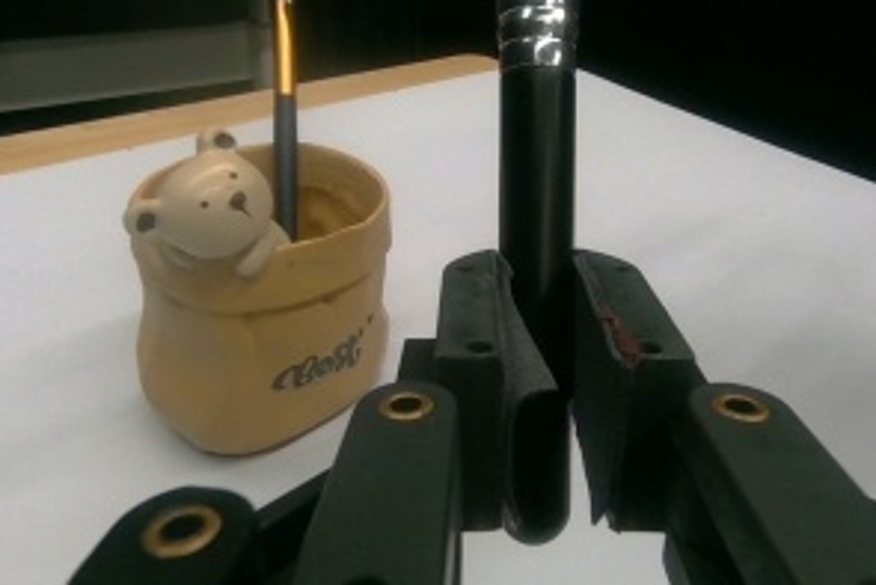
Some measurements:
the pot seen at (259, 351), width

7.2 cm.

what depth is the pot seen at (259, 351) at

18.6 cm.

